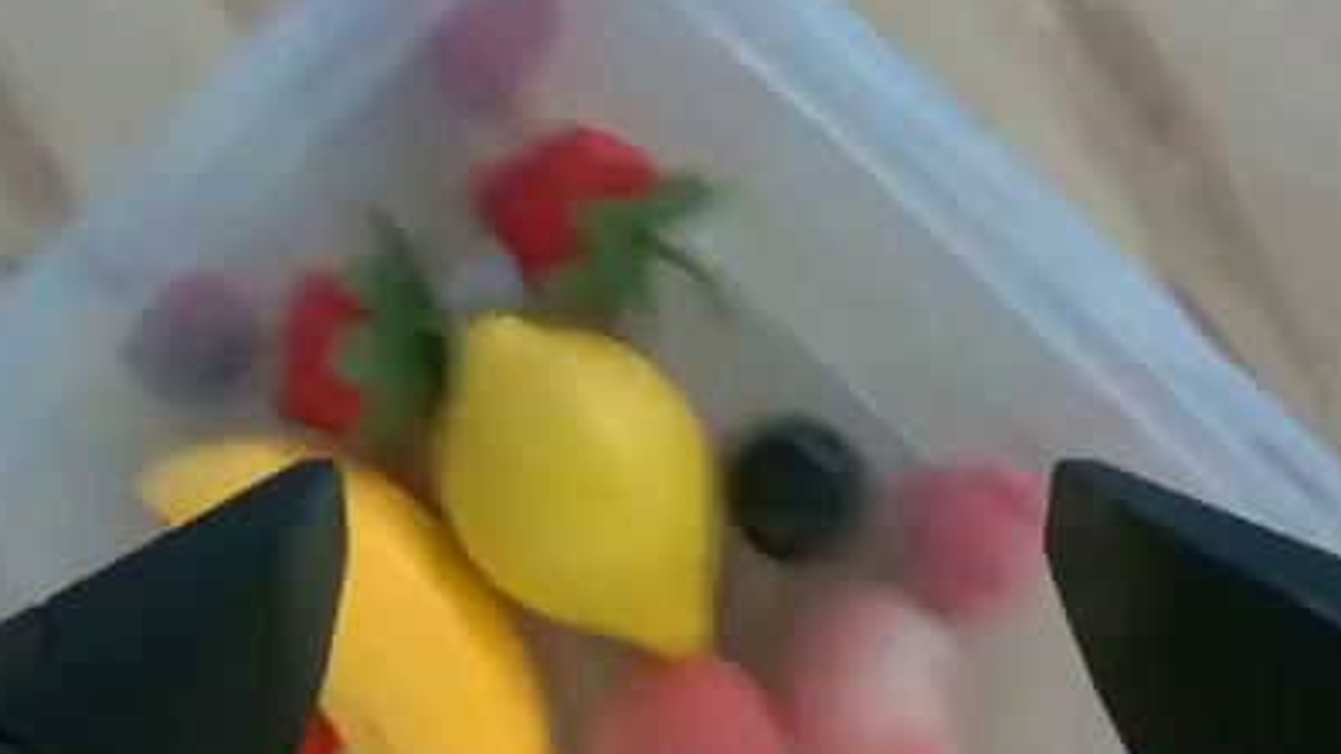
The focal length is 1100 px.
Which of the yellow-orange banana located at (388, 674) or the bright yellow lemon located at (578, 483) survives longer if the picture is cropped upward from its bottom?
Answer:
The bright yellow lemon
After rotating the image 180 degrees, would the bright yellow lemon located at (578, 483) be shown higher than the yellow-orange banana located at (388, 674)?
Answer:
No
